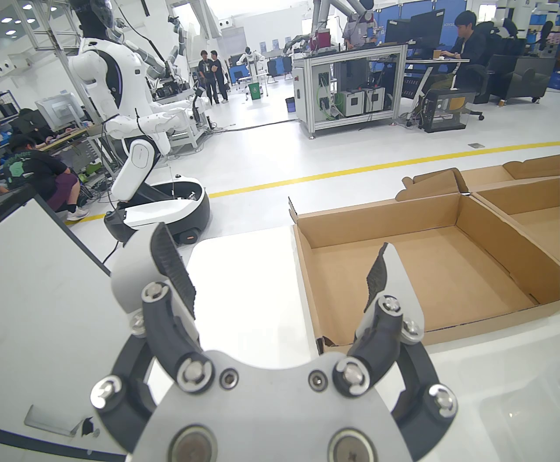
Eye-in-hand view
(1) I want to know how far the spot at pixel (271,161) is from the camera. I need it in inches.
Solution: 100.0 in, roughly.
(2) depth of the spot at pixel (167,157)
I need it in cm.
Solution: The spot at pixel (167,157) sits about 343.1 cm away.
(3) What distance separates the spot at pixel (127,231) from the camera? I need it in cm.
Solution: Its depth is about 138.5 cm.
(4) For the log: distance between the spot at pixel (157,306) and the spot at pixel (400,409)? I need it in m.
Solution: ~0.092 m
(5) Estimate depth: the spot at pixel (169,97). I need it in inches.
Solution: 121.0 in.
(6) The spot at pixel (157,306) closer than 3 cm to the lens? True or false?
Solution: False
